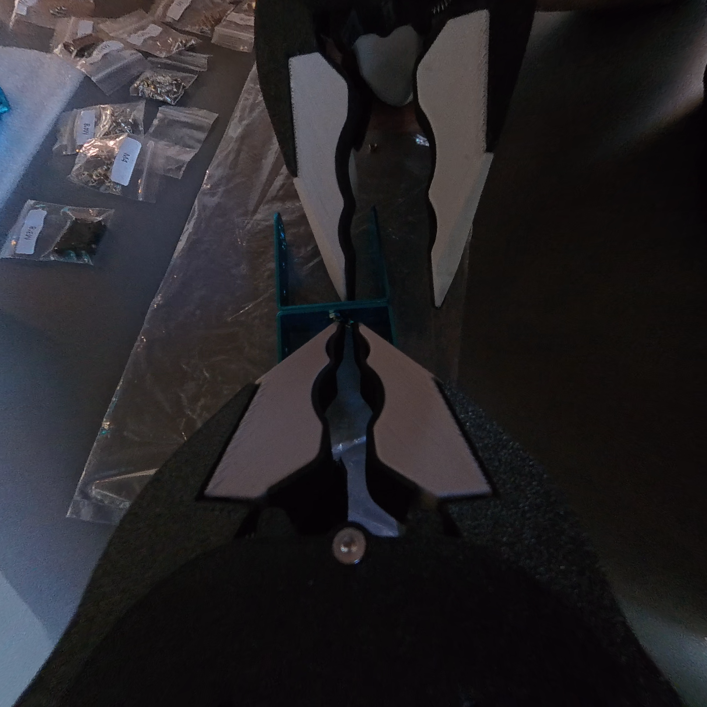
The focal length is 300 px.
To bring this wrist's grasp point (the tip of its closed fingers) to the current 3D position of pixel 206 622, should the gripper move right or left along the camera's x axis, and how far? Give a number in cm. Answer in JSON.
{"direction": "left", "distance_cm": 2.1}

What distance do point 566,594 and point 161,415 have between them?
171 millimetres

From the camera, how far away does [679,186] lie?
0.193 m

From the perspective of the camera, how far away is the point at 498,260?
17.9 cm

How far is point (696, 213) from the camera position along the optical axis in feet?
0.615

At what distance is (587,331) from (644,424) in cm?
5.4

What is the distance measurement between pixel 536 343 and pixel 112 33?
37.7 centimetres

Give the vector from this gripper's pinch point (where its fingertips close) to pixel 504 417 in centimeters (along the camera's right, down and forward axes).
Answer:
(7.8, 4.7, 0.1)

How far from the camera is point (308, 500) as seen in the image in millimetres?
71

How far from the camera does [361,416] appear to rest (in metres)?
0.154

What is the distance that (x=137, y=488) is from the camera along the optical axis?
5.68 inches

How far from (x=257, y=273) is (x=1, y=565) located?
0.597ft

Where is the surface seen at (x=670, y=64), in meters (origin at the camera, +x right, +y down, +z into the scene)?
(0.240, -0.218, 0.224)

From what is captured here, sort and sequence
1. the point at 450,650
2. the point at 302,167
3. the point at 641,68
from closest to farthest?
1. the point at 450,650
2. the point at 302,167
3. the point at 641,68

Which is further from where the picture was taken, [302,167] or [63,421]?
[63,421]

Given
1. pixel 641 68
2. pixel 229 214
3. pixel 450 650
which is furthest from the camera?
pixel 641 68

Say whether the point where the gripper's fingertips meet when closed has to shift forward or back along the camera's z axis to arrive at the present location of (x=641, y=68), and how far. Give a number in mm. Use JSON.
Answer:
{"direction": "forward", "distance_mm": 71}

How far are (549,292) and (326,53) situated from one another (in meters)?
0.160

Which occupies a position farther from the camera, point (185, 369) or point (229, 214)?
point (229, 214)

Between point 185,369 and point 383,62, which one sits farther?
point 185,369

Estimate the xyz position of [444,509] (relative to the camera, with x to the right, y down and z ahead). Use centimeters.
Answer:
(1.9, 3.2, 6.2)

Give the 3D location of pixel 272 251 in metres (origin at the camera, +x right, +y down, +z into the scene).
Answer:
(-0.050, -0.062, 0.181)

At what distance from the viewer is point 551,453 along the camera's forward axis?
0.488ft

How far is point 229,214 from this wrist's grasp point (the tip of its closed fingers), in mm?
114

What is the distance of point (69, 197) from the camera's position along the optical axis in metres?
0.191

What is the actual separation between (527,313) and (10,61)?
0.408 metres

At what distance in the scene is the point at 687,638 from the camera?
0.127 metres
